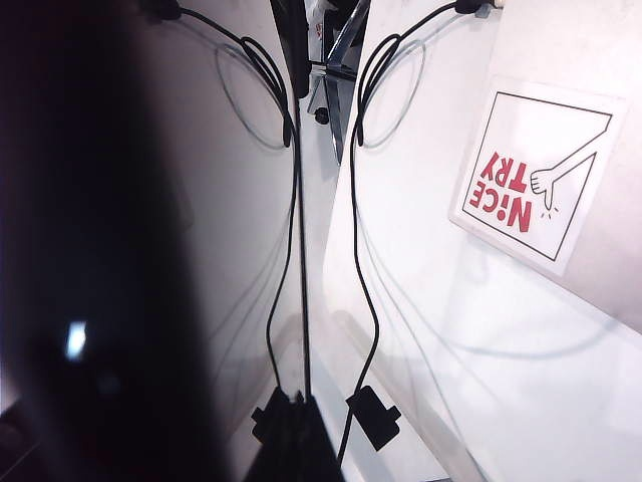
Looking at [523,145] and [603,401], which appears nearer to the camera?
[603,401]

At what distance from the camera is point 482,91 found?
0.31 meters

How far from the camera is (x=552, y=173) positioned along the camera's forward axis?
0.24 m

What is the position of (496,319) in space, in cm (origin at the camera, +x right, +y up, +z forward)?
(10.9, -5.2, 29.5)

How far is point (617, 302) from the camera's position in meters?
0.21

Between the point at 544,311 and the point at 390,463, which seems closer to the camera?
the point at 544,311

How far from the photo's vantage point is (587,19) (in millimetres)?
223

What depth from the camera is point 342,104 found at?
80.11 inches

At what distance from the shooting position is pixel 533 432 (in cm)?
27.3

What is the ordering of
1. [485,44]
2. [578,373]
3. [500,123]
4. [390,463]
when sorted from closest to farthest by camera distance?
[578,373], [500,123], [485,44], [390,463]

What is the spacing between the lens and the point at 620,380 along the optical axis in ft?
0.73

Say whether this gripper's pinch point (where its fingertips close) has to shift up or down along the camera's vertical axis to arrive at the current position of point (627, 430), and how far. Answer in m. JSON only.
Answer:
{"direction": "down", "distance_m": 0.055}

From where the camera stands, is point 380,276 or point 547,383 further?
point 380,276

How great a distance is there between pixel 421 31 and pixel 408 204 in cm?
13.8

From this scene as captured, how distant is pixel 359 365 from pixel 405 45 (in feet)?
1.00

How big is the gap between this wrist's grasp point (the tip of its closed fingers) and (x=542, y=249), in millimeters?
201

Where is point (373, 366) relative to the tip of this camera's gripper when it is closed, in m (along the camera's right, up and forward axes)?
(0.054, -0.086, 0.349)

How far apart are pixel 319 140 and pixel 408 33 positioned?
1964 millimetres

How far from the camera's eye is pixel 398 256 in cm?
39.8

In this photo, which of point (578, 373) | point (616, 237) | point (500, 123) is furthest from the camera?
point (500, 123)

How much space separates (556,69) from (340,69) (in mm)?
1783

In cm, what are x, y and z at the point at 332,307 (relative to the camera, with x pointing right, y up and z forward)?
(0.6, -7.9, 52.4)

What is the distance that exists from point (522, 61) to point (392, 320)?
236mm

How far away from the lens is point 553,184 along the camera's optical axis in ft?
0.80

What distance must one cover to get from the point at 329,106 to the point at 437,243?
6.045 feet

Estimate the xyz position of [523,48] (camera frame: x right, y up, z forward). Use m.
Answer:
(0.111, 0.107, 0.259)
